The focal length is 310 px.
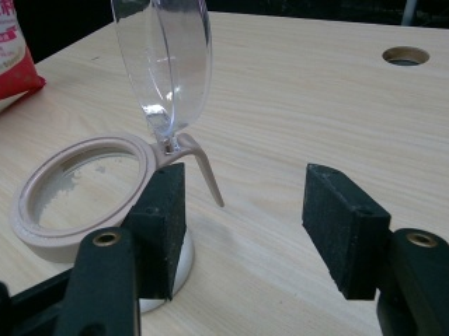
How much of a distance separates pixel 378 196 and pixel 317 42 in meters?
0.272

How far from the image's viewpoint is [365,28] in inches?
16.91

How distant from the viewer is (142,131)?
0.339 meters

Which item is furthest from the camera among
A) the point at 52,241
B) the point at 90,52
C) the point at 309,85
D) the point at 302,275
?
the point at 90,52

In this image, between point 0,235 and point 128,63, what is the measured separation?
0.210 metres

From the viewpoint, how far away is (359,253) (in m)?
0.073

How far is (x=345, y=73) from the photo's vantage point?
1.171 feet

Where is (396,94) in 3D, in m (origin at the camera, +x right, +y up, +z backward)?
(0.178, 0.076, -0.316)

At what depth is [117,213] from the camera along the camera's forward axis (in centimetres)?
13.3

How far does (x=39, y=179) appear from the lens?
6.66 inches

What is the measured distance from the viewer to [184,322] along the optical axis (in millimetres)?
189

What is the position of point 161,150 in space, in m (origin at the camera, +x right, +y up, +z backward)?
(-0.035, 0.010, -0.170)

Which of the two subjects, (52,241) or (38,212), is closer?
(52,241)

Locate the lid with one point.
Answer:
(164, 63)

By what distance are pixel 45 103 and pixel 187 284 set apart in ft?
1.179

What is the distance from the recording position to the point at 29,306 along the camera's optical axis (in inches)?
2.36

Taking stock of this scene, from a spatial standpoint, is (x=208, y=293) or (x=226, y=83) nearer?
(x=208, y=293)

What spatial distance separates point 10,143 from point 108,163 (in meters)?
0.254
